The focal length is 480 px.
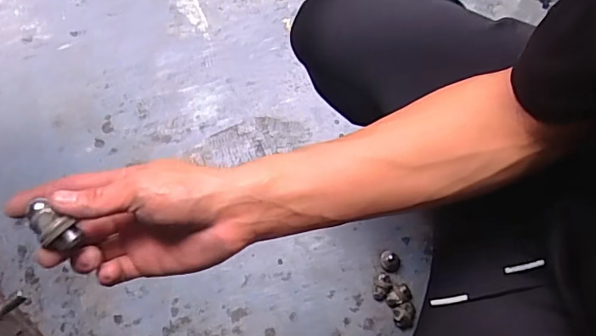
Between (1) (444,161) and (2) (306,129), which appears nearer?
(1) (444,161)

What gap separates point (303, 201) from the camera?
0.323 m

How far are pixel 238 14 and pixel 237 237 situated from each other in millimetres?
647

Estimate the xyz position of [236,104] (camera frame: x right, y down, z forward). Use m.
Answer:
(-0.104, -0.109, 0.822)

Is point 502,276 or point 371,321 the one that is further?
point 371,321

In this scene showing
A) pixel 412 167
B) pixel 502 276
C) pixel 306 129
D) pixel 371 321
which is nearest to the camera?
pixel 412 167

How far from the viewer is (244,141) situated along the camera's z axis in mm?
800

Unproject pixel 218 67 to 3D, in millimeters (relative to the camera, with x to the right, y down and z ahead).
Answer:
(-138, -176, 844)

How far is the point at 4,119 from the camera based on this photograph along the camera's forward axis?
828 millimetres

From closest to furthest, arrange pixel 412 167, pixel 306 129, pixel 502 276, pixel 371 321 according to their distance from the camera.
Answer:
pixel 412 167 < pixel 502 276 < pixel 371 321 < pixel 306 129

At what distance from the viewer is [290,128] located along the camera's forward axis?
0.801 m

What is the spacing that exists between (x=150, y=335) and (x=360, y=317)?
309 mm

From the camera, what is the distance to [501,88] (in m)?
0.338

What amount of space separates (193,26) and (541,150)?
2.265 feet

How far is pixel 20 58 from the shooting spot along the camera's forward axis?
870 mm

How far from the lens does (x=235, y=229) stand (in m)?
0.317

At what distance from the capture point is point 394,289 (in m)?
0.692

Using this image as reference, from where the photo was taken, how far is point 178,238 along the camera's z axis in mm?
320

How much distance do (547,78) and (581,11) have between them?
1.69 inches

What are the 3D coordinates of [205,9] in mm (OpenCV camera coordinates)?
(-169, -289, 880)

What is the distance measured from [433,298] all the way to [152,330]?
45.1cm

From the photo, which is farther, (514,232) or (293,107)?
(293,107)

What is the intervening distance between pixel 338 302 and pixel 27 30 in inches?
28.71
